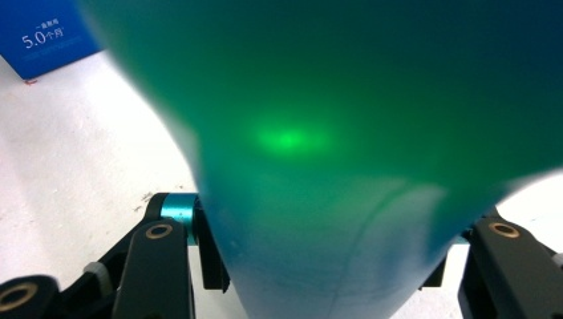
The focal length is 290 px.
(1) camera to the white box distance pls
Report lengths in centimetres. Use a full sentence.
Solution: This image doesn't seem to have a white box in it.
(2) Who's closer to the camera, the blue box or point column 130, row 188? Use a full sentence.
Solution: Comparing the blue box and point column 130, row 188, the smaller distance from the camera belongs to point column 130, row 188.
